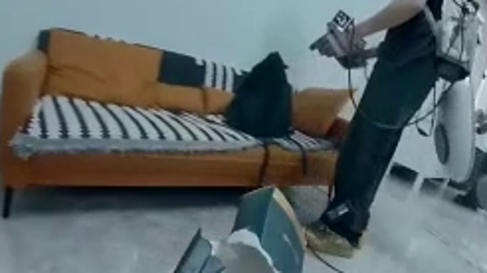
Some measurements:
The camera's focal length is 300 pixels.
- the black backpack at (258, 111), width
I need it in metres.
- 0.27 m.
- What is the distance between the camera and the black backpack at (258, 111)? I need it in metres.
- 1.33 m.
